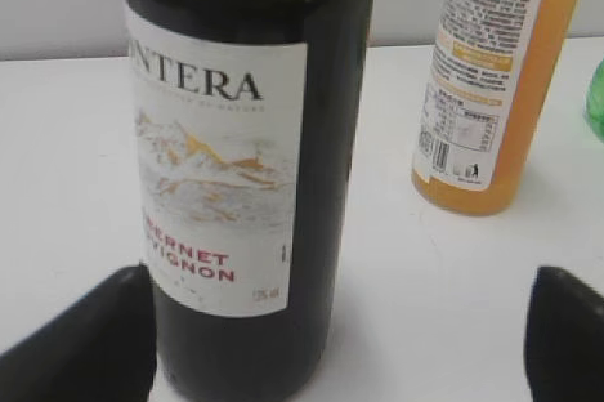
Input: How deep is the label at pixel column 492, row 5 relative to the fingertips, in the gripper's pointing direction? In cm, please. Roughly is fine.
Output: The remaining forward travel before the fingers are even with the label at pixel column 492, row 5 is 17 centimetres.
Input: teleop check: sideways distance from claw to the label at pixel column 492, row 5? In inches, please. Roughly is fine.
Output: The horizontal offset in the image from the tool tip to the label at pixel column 492, row 5 is 3 inches right.
